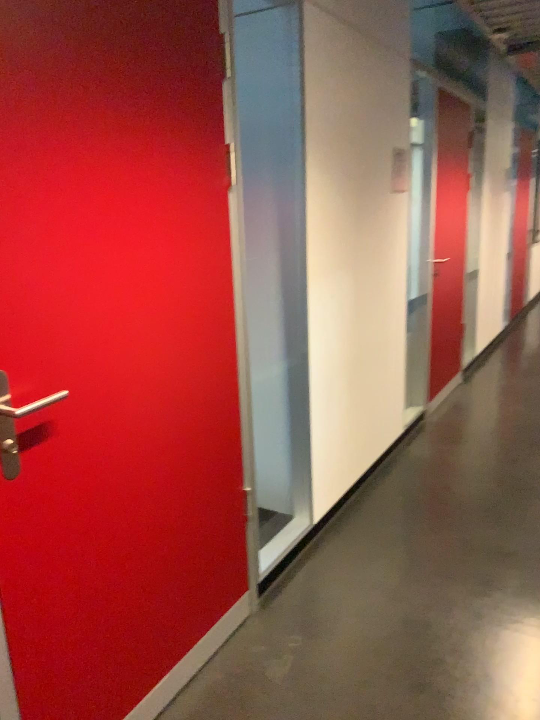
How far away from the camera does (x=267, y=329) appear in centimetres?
257

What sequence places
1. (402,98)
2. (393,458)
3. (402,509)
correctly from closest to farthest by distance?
1. (402,509)
2. (402,98)
3. (393,458)

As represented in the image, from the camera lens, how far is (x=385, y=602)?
2.22 metres

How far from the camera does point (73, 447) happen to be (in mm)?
1392

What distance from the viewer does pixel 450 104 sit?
12.8 feet

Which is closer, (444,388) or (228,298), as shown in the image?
(228,298)

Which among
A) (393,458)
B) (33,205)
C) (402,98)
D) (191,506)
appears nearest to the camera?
(33,205)

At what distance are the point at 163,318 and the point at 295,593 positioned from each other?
1.27 m

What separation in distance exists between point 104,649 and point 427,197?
309 cm

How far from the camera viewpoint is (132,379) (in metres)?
1.54

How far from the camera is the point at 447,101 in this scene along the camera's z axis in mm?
3834

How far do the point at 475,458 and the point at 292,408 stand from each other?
1.45 m

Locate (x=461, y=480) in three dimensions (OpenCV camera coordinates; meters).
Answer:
(1.01, 0.68, 3.16)

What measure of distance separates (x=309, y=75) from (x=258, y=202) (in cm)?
51

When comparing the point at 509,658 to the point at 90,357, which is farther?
the point at 509,658

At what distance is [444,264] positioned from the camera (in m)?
4.18

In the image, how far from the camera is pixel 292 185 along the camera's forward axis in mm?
2301

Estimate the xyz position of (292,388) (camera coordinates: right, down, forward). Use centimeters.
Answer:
(10, 15, 252)

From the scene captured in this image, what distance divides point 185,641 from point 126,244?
1224 mm

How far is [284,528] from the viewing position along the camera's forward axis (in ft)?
8.69

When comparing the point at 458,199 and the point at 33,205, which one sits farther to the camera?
the point at 458,199

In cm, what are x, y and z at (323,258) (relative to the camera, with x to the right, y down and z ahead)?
(22, -38, 247)

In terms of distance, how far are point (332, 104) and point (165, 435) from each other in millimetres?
1530
